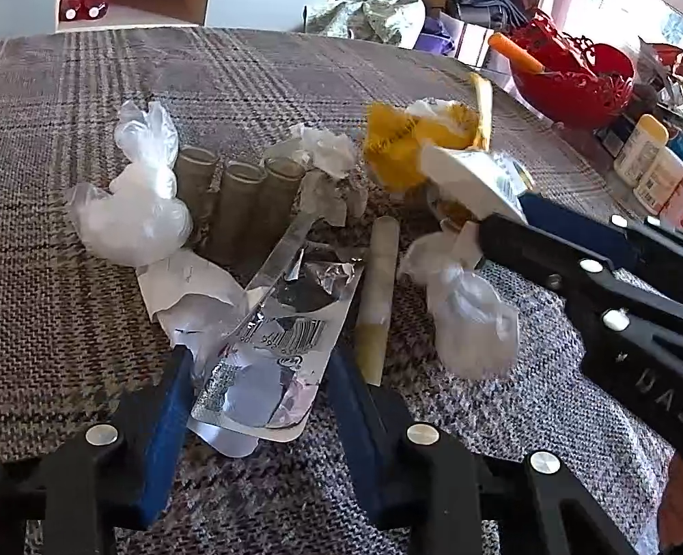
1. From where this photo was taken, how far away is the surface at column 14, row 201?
14.9 cm
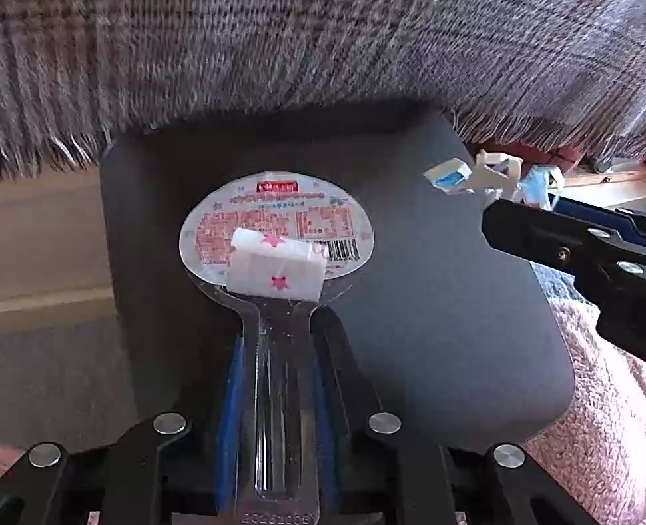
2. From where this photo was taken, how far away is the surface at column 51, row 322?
31.0 cm
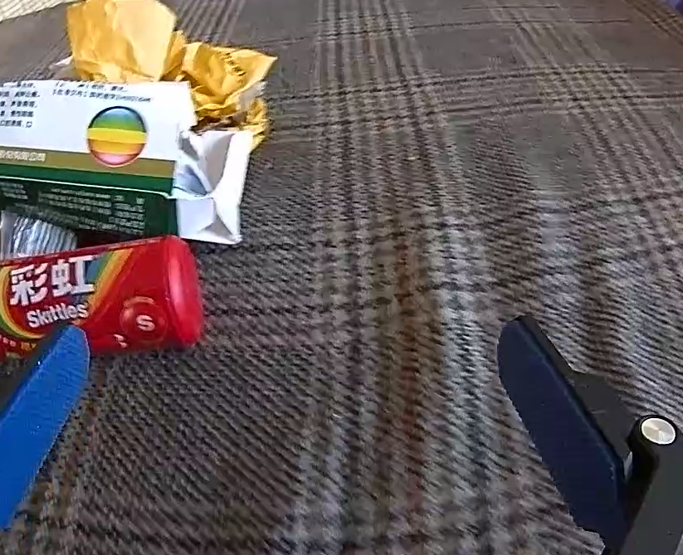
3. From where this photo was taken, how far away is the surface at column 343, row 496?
12.3 cm
